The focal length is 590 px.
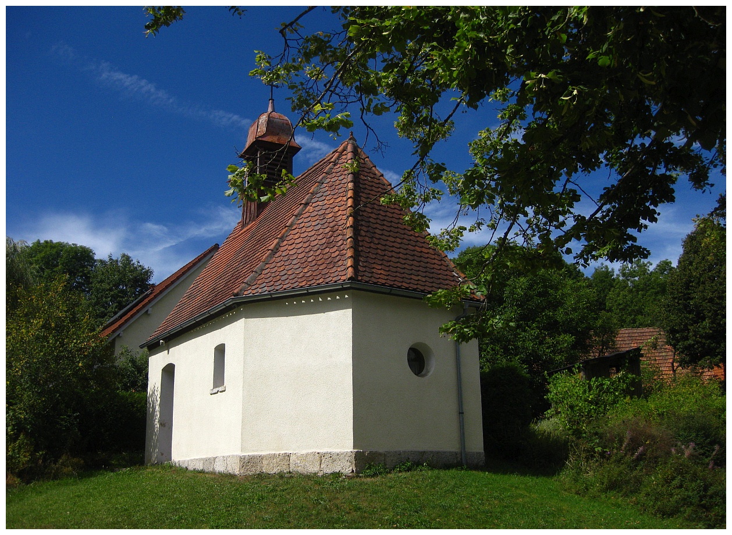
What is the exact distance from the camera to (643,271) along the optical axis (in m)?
57.6

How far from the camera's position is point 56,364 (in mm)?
14133

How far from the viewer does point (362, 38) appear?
25.6 ft

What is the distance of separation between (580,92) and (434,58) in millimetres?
2973

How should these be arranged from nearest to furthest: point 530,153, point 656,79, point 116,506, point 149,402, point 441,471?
point 656,79
point 530,153
point 116,506
point 441,471
point 149,402

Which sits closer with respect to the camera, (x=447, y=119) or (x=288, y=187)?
(x=447, y=119)

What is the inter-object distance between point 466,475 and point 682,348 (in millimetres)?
18097

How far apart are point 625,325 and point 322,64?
41.4m

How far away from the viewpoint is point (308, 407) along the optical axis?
38.6 ft

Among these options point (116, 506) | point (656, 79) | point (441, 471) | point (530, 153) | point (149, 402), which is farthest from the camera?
point (149, 402)

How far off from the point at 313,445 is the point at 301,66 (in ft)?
22.9

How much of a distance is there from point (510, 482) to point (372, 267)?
4.98m

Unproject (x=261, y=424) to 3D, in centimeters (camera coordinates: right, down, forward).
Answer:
(-210, 316, 1192)

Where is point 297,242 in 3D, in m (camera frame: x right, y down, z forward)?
(-1.58, -0.58, 13.71)

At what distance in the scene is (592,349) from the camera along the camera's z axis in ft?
86.9

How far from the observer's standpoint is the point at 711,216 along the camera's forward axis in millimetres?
10508

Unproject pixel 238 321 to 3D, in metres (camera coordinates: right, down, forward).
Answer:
(-2.74, 1.16, 12.81)

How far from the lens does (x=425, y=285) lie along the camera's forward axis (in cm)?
1308

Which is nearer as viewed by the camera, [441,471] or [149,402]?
[441,471]

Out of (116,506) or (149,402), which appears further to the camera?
(149,402)

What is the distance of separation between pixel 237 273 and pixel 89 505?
259 inches

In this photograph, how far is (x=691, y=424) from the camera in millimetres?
10547

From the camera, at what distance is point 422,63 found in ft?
31.3
